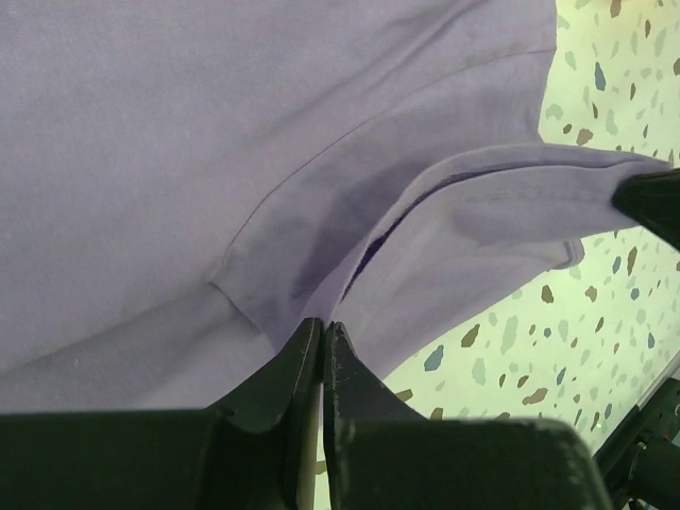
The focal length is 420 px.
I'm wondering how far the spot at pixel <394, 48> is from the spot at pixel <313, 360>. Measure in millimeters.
About 156 mm.

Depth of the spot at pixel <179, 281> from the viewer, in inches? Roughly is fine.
About 7 in.

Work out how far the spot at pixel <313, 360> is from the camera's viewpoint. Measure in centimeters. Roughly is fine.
About 10 cm.

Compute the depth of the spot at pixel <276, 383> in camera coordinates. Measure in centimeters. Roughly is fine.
About 9 cm.

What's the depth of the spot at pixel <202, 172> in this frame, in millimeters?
About 167 mm.

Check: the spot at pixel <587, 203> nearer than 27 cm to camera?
Yes.

